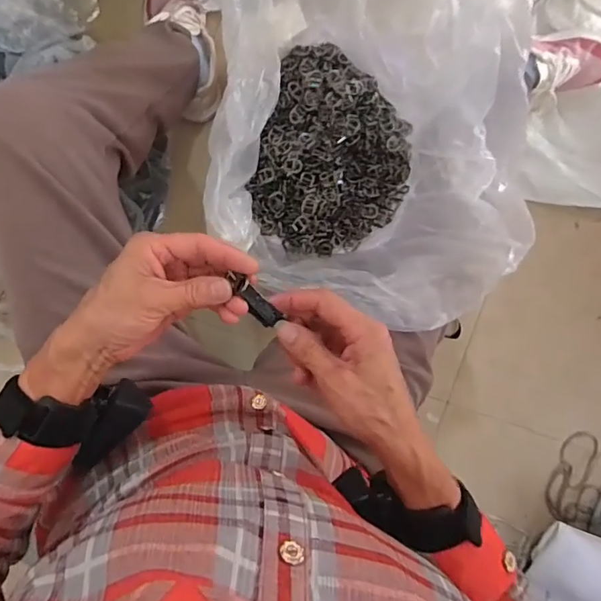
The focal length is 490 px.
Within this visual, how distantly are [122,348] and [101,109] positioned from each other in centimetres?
28.6

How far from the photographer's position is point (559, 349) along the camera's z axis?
3.257 ft

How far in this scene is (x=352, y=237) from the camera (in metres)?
0.61

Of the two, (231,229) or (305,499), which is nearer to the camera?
(305,499)

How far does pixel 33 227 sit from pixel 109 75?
19.9 centimetres

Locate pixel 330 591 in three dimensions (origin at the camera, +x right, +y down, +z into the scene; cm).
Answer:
(1.3, 14.0, 24.5)

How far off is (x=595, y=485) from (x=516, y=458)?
0.15 m

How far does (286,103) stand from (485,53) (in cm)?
21.8

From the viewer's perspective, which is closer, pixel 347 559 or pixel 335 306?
pixel 347 559

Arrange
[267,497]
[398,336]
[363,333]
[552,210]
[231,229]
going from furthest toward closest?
1. [552,210]
2. [398,336]
3. [231,229]
4. [363,333]
5. [267,497]

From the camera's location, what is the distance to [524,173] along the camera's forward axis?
33.99 inches

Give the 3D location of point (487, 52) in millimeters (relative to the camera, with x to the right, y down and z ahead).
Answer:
(170, -229, 459)

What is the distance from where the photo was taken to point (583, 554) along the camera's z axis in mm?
929

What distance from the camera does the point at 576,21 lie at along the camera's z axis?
852 millimetres

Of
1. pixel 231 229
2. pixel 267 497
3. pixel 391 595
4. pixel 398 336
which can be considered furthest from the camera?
pixel 398 336

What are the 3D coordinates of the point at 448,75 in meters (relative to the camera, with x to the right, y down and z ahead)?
(0.146, -0.227, 0.496)

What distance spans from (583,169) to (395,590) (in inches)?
33.80

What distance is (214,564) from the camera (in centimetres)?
22.9

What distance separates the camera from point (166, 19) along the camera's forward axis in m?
0.66

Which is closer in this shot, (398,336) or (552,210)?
(398,336)

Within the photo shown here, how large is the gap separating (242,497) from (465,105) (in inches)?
17.35

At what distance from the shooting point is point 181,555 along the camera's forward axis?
230mm

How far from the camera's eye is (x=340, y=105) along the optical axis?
579 millimetres
